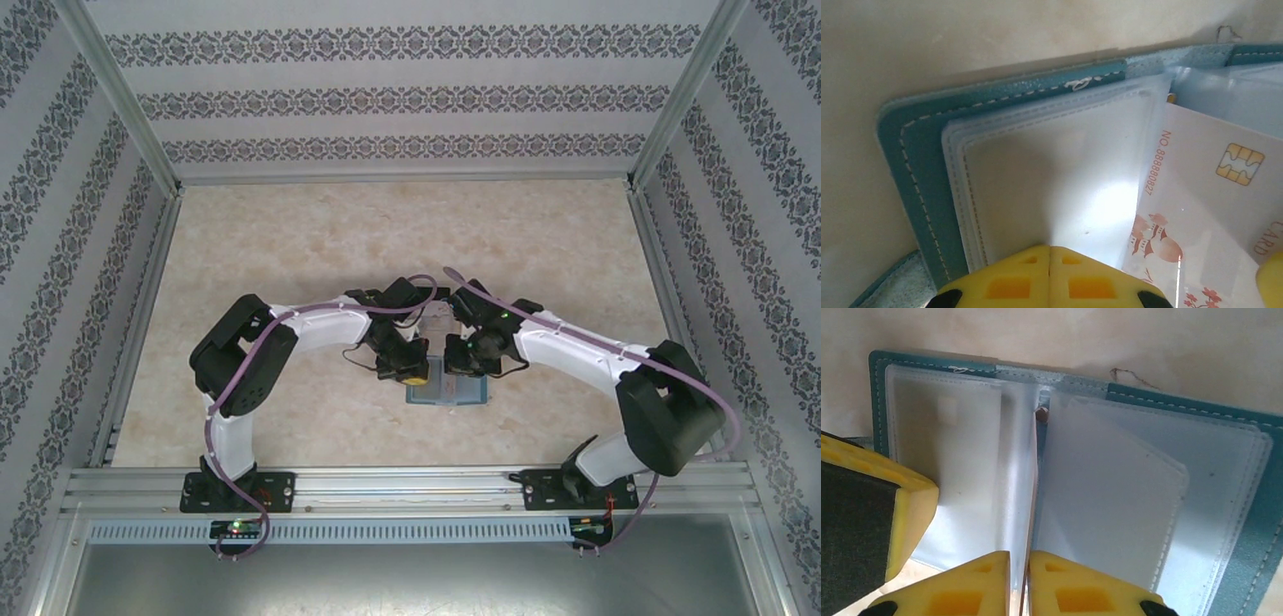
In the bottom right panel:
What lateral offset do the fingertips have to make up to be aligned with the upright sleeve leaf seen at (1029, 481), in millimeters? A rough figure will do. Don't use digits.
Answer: five millimetres right
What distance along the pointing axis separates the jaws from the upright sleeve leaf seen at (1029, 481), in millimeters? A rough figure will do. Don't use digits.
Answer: forty millimetres
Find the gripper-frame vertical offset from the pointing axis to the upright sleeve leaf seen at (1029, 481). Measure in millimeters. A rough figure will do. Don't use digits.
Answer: three millimetres up
